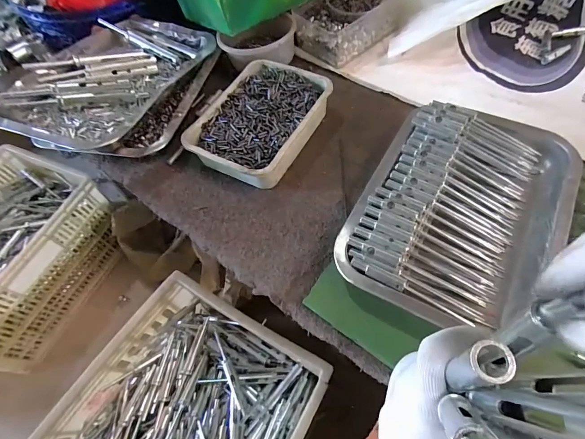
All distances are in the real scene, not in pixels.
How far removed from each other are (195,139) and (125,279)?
816 millimetres

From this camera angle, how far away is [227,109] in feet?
1.421

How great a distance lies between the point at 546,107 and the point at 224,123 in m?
0.412

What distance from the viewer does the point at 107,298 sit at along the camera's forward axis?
104.9 centimetres

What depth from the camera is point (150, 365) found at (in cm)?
65.8

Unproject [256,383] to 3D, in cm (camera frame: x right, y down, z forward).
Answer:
(-6.3, 30.3, 63.7)

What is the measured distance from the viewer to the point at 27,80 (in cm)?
46.6

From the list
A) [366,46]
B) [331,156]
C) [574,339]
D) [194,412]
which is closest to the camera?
[574,339]

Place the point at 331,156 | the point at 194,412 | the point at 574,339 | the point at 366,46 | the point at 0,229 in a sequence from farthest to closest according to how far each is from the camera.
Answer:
the point at 0,229 → the point at 194,412 → the point at 366,46 → the point at 331,156 → the point at 574,339

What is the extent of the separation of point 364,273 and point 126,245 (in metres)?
0.839

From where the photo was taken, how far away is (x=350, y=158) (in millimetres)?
420

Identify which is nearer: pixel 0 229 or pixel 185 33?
pixel 185 33

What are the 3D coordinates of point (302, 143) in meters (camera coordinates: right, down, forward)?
(0.015, -0.097, 0.434)

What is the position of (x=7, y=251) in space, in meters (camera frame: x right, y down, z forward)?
(-0.674, 0.076, 0.884)

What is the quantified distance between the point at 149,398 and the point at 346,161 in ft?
1.797

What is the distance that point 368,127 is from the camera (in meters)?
0.434

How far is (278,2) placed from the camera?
1.642 ft

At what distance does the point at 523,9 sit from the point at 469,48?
0.453ft

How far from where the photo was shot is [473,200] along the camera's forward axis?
0.336 meters

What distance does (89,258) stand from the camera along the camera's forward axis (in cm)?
95.5

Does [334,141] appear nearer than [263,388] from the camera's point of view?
Yes

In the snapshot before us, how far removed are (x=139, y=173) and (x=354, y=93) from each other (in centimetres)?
30.5

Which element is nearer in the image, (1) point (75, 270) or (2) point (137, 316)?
(2) point (137, 316)
